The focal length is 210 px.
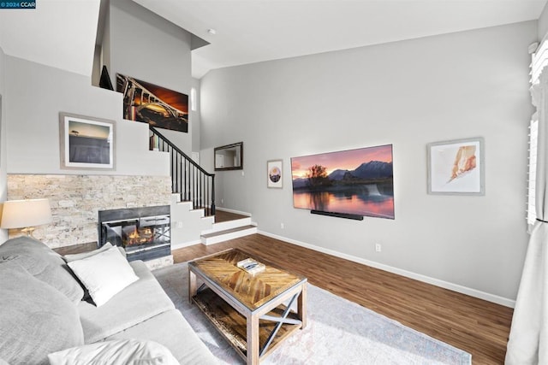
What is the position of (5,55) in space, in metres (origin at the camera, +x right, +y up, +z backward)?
(-3.12, 1.47, -2.44)

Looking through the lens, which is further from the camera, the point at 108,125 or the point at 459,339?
the point at 108,125

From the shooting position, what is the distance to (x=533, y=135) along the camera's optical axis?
2.07 m

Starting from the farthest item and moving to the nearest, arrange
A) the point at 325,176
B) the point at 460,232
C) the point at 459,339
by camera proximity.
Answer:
1. the point at 325,176
2. the point at 460,232
3. the point at 459,339

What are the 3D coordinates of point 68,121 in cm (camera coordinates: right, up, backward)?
(-281, 83, -288)

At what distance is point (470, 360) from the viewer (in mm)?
1644

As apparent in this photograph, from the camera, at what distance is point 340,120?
3623mm

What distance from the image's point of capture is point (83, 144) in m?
3.01

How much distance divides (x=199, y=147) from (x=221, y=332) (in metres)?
6.64

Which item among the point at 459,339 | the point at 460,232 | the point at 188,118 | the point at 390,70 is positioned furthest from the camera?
the point at 188,118

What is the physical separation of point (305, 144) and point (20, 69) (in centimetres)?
409

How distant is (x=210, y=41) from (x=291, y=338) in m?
4.91

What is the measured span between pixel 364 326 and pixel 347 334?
22 cm

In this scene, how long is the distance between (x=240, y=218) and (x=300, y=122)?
2767mm

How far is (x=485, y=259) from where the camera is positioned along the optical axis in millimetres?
2420

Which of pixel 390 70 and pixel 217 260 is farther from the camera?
pixel 390 70

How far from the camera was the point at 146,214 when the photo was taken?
348 centimetres

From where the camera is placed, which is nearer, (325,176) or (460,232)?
(460,232)

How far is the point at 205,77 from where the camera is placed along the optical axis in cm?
727

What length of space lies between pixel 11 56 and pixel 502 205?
5881 mm

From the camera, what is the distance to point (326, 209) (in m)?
3.87

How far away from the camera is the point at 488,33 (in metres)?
2.34

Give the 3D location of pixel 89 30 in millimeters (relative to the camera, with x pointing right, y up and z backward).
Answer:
(-2032, 1678, -2314)
